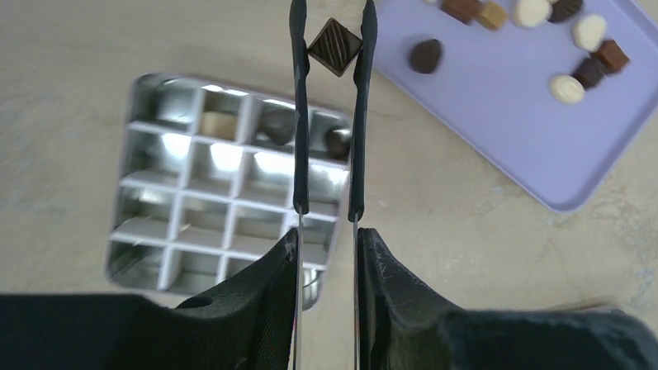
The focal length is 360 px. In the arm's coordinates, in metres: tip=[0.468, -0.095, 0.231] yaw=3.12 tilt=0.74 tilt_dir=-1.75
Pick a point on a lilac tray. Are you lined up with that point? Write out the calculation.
Lilac tray: at (555, 144)
Spot straight below the gripper: (316, 179)
Error right in the image ~ 0.260 m
Error up in the image ~ 0.035 m
Image right, in the arm's axes = (cos(yaw), sin(yaw)) = (cos(3.12), sin(3.12)) = (-1.000, 0.022)
Image up, in the arm's axes = (-sin(yaw), cos(yaw)) = (-0.022, -1.000)
Move = error right * image right + error up * image up = 0.260 * (-1.000, 0.022) + 0.035 * (-0.022, -1.000) = (-0.261, -0.029) m
New position = tip + move = (0.468, -0.095) + (-0.261, -0.029) = (0.207, -0.124) m
Distance to move = sqrt((-0.261)**2 + (-0.029)**2) = 0.263 m
Lined up (within 0.02 m)? 0.263 >= 0.02, so no
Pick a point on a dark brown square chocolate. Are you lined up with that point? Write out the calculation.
Dark brown square chocolate: at (336, 45)
Spot straight below the gripper: (316, 179)
Error right in the image ~ 0.001 m
Error up in the image ~ 0.080 m
Image right, in the arm's axes = (cos(yaw), sin(yaw)) = (cos(3.12), sin(3.12)) = (-1.000, 0.022)
Image up, in the arm's axes = (-sin(yaw), cos(yaw)) = (-0.022, -1.000)
Move = error right * image right + error up * image up = 0.001 * (-1.000, 0.022) + 0.080 * (-0.022, -1.000) = (-0.003, -0.080) m
New position = tip + move = (0.468, -0.095) + (-0.003, -0.080) = (0.465, -0.175) m
Distance to move = sqrt((-0.003)**2 + (-0.080)**2) = 0.080 m
Lined up (within 0.02 m)? 0.080 >= 0.02, so no
